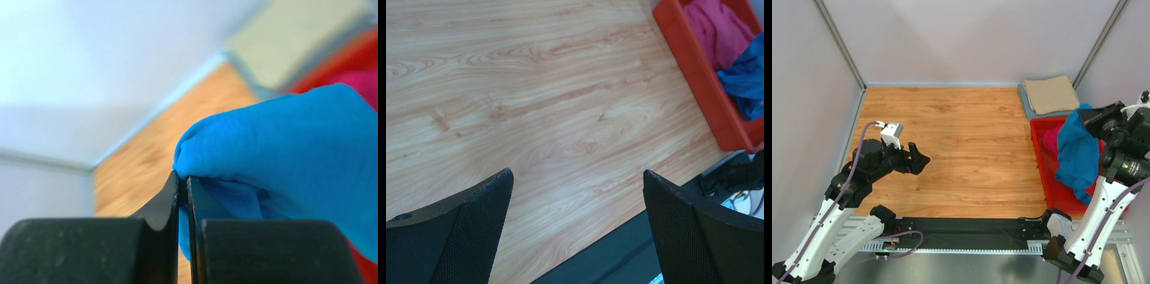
[request] Which one's nearer, the point at x=444, y=235 or the point at x=614, y=75? Answer in a sentence.
[reply] Comparing how far the point at x=444, y=235 and the point at x=614, y=75 are from the camera, the nearer is the point at x=444, y=235.
[request] need distance the red bin located at x=693, y=76 to the magenta t-shirt located at x=717, y=29
Roughly is fine. Answer in a sentence.
[reply] The direct distance between the red bin located at x=693, y=76 and the magenta t-shirt located at x=717, y=29 works out to 14 centimeters.
[request] Of the point at x=440, y=50 and the red bin located at x=693, y=76, which lies nearer to the camera? Answer in a sentence.
[reply] Out of the point at x=440, y=50 and the red bin located at x=693, y=76, closest to the camera is the point at x=440, y=50.
